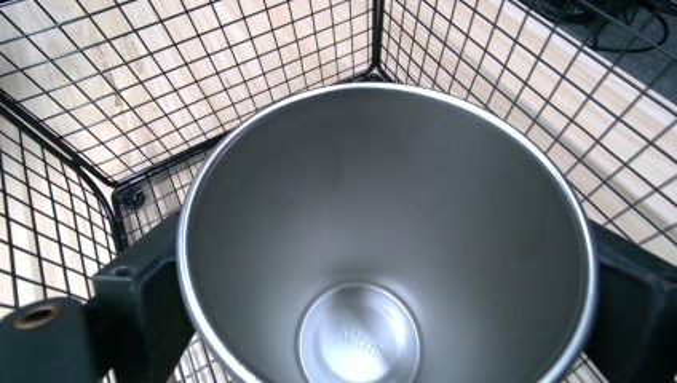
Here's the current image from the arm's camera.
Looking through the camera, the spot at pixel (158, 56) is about 29.1 cm away.
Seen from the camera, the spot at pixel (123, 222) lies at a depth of 21.0 cm.
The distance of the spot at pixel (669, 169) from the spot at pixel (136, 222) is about 32.8 cm.
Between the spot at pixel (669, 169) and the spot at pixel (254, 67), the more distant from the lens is the spot at pixel (254, 67).
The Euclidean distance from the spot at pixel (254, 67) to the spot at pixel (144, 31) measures 12.0 cm.
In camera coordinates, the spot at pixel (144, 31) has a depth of 30.9 cm.
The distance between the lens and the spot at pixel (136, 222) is 21.1 cm.
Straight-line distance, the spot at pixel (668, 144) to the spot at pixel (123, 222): 34.6 cm.
